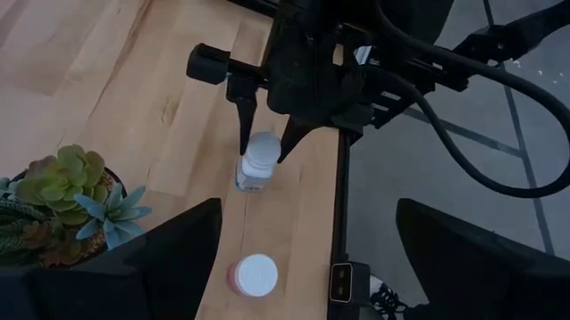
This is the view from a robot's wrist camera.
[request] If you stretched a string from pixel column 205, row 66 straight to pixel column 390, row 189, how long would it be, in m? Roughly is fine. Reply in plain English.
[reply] The distance is about 1.41 meters.
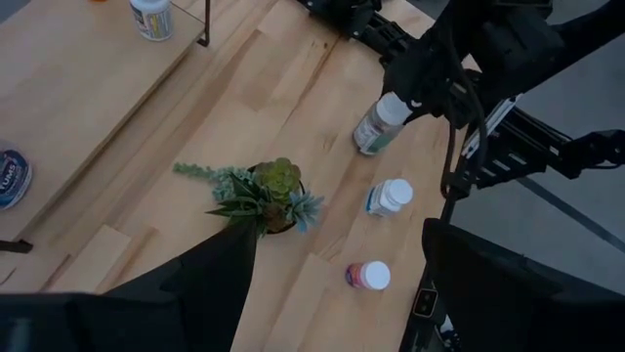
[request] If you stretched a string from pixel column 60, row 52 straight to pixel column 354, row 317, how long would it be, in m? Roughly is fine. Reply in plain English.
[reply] The distance is about 0.57 meters.
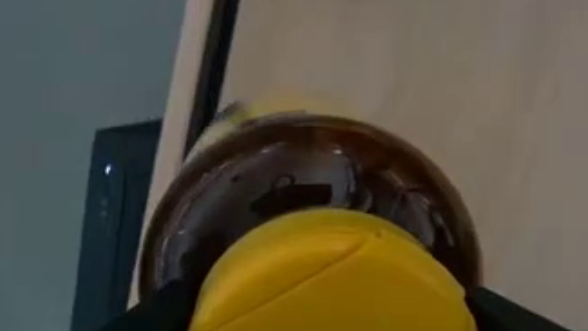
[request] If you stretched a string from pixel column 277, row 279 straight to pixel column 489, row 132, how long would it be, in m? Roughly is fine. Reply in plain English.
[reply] The distance is about 0.20 meters.
